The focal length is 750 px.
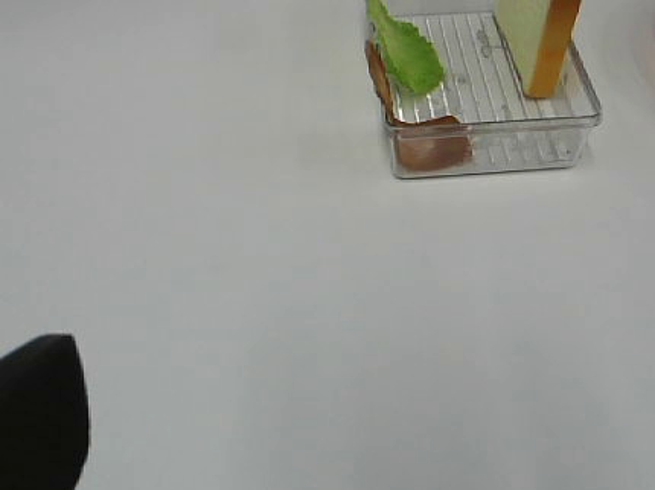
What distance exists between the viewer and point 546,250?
438 mm

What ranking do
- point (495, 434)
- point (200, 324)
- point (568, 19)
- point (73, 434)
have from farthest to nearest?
point (568, 19) > point (200, 324) > point (495, 434) > point (73, 434)

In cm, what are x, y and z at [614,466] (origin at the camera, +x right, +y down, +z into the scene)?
(13.6, 10.4, 35.7)

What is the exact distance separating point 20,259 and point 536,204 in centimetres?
30.6

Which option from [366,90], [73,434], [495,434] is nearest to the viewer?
[73,434]

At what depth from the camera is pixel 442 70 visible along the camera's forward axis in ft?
1.737

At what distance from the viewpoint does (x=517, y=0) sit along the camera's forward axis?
50.7 cm

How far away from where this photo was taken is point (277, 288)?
43.0cm

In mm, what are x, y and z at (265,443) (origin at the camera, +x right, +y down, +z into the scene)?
(-29, 95, 375)

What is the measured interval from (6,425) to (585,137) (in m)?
0.415

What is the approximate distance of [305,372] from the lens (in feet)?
1.302

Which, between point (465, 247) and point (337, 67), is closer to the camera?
point (465, 247)

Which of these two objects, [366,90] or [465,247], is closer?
[465,247]

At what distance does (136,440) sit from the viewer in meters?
0.380

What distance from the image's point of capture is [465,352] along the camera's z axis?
39.9cm

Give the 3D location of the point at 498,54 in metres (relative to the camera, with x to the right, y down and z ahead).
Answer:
(0.128, -0.143, 0.547)

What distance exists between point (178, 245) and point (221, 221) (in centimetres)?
2.9

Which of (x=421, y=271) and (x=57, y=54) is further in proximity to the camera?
(x=57, y=54)

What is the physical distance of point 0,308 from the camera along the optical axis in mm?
430

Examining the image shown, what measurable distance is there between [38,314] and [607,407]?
0.990 ft

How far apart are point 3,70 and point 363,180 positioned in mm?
276

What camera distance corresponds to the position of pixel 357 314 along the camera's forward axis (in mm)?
417

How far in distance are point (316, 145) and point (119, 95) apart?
0.146 metres
